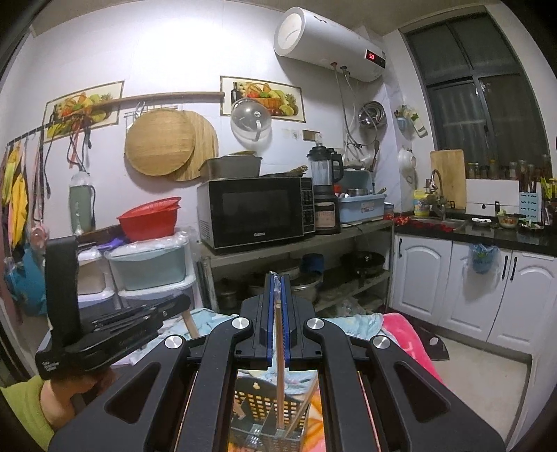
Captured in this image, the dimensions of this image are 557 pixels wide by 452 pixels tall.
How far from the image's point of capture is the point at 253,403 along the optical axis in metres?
0.278

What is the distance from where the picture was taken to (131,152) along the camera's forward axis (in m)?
0.841

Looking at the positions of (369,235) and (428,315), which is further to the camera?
(369,235)

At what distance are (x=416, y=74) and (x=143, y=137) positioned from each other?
86.37 inches

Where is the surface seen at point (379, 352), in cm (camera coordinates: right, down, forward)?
(3.7, 4.4, 6.1)

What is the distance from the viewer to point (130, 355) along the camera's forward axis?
0.426 m

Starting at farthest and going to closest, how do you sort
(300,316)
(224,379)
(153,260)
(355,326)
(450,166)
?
1. (450,166)
2. (153,260)
3. (355,326)
4. (300,316)
5. (224,379)

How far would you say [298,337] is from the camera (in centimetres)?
7.6

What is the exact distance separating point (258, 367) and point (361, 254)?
150.7cm

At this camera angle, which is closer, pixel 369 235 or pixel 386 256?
pixel 386 256

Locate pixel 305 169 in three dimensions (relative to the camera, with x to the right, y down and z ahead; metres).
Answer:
(0.132, -0.270, 0.946)

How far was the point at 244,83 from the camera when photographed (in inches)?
43.65

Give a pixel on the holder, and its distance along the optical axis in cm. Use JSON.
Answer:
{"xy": [264, 403], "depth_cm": 27.1}

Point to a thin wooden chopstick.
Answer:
(280,368)

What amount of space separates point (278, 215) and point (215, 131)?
0.611 metres

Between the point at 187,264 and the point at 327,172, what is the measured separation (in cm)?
78.2

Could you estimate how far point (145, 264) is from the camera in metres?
0.674

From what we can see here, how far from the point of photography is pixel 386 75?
1341mm

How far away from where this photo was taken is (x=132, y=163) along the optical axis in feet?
2.796
